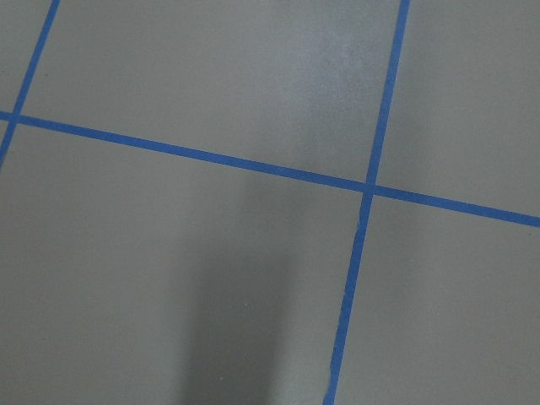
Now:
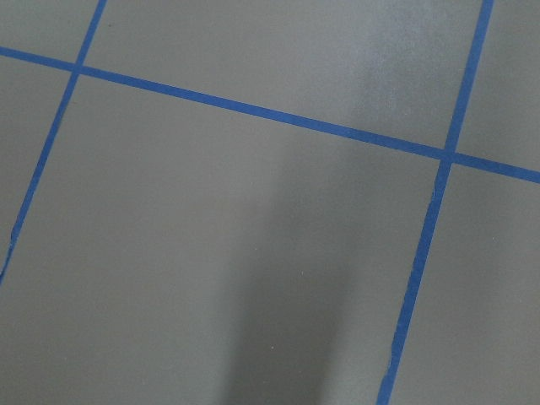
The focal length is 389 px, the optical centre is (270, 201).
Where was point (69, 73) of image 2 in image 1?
[6, 123]
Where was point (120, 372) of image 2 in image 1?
out of view
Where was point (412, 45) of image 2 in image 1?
[332, 90]
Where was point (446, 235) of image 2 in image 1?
[372, 261]
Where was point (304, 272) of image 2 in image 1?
[246, 304]
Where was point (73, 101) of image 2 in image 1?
[12, 150]
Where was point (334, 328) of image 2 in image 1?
[277, 355]
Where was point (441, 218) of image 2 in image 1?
[367, 246]
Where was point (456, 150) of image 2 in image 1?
[376, 183]
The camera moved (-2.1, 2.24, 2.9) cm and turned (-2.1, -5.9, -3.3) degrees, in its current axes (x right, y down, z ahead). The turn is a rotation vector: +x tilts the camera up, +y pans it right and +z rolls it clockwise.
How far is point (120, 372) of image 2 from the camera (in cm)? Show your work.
Same point in image 1: out of view, so can't triangulate
Depth ~ 38.6 cm
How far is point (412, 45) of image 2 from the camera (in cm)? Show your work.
Same point in image 1: (332, 90)
Lens distortion: small
Corrected for the turn = (332, 90) rotated by (2.1, 5.9, 3.3) degrees = (382, 77)
Shift in y = 77 - 45 = 32 px
Pixels from centre = 77 - 201 = -124 px
Depth = (focal length * move down - pixels from centre * move ahead) / shift = (389 * 2.24 - (-124) * 2.9) / 32 = (871.36 - (-359.6)) / 32 = 1230.96 / 32 = 38.5 cm
